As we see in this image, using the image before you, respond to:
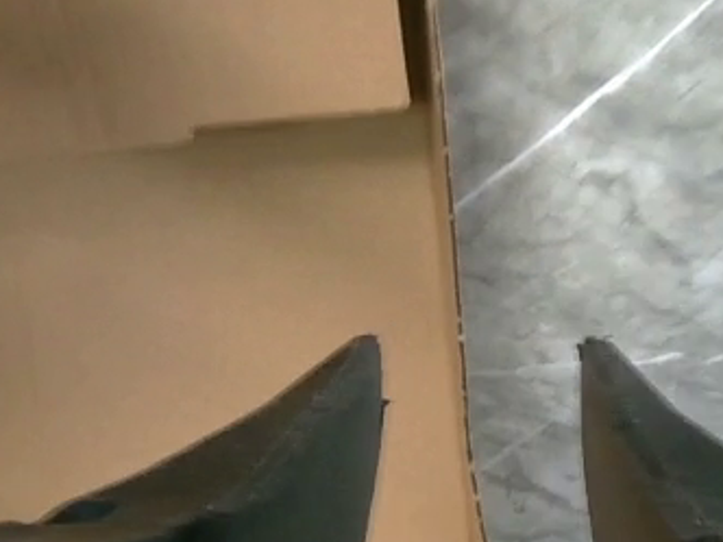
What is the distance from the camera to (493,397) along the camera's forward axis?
280 mm

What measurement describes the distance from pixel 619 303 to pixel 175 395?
5.81 inches

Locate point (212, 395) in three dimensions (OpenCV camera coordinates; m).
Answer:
(-0.047, 0.040, 0.290)

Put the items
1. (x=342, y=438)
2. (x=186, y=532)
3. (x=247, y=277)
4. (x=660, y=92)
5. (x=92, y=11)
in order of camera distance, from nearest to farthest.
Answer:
1. (x=186, y=532)
2. (x=342, y=438)
3. (x=92, y=11)
4. (x=660, y=92)
5. (x=247, y=277)

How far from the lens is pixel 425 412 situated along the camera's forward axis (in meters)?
0.281

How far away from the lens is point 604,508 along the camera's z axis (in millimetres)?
105

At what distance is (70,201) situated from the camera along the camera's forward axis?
293 millimetres

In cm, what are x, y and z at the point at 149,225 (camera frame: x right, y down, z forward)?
(-6.7, -1.5, 28.9)

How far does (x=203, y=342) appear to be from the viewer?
0.290 m

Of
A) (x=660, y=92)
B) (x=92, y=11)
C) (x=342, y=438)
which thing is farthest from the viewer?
(x=660, y=92)

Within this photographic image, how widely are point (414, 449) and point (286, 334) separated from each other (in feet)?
0.184

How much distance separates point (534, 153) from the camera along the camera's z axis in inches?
10.71

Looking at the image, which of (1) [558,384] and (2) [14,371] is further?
(2) [14,371]

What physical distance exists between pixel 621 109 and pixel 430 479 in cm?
13.6

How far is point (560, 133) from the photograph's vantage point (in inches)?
10.65

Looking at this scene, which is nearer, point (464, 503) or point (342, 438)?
point (342, 438)

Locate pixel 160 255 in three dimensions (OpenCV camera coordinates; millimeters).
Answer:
(-63, -5, 289)

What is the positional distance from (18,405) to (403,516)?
130 millimetres

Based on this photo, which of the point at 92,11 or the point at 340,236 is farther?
the point at 340,236

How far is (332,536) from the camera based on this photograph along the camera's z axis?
0.108 meters

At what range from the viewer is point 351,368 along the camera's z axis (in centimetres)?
12.8

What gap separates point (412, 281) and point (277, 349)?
49 millimetres

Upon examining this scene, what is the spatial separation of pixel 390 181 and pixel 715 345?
0.119 m
